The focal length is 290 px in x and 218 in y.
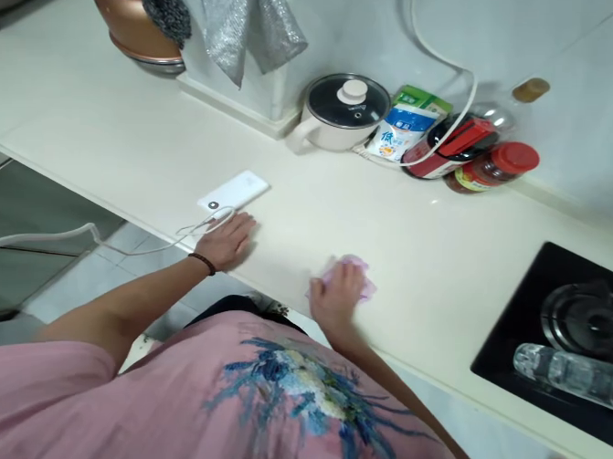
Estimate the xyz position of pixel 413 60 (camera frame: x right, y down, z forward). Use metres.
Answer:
(0.190, -0.405, 0.540)

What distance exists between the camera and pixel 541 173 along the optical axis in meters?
0.68

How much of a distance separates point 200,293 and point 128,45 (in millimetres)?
1189

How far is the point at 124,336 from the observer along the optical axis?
0.30 metres

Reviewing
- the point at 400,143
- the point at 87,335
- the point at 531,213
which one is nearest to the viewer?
the point at 87,335

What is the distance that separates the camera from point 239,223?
55.9 cm

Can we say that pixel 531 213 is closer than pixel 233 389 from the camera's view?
No

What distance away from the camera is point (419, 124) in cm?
64.3

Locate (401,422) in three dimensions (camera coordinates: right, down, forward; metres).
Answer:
(0.070, 0.193, 0.230)

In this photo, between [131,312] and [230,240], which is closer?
[131,312]

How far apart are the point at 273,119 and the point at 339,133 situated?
0.15 metres

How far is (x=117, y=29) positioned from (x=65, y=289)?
1405mm

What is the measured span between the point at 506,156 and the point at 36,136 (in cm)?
96.1

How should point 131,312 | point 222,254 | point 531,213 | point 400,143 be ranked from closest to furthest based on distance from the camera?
point 131,312 → point 222,254 → point 400,143 → point 531,213

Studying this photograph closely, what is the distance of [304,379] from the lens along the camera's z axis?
0.22m

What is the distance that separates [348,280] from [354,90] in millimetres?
465

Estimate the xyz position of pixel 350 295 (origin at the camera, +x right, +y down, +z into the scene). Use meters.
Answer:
(0.077, 0.163, 0.550)

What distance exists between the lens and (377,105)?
23.61 inches

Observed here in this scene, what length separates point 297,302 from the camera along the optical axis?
600 mm

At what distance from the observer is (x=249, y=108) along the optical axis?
0.61 m

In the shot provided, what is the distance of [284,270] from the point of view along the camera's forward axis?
650 mm

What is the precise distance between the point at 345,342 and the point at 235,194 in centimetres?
40.9
